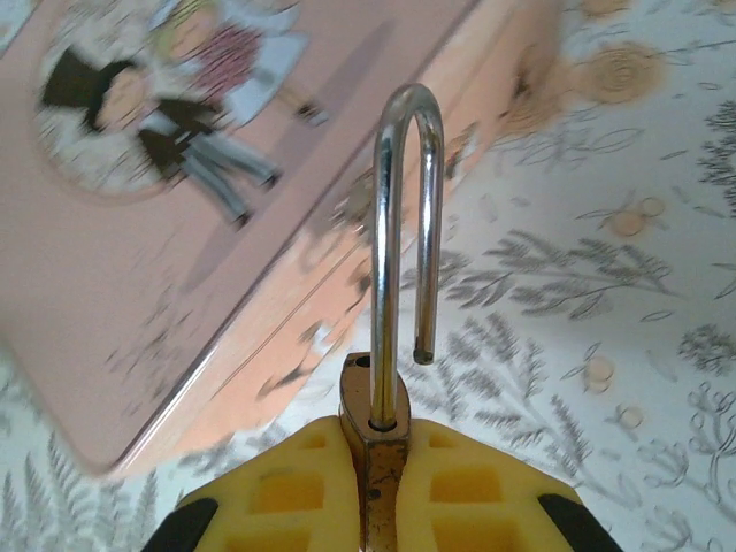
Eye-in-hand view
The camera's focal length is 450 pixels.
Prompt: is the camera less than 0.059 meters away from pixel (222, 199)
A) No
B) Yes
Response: A) No

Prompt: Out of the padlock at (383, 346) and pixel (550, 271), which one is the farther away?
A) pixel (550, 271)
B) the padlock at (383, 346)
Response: A) pixel (550, 271)

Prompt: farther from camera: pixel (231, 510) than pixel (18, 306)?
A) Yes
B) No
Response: B) No

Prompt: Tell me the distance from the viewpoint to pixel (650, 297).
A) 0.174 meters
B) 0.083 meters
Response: A) 0.174 meters

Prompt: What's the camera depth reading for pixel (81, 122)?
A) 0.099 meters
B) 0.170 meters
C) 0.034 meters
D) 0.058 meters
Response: B) 0.170 meters

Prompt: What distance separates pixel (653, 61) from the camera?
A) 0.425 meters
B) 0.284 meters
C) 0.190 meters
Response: C) 0.190 meters

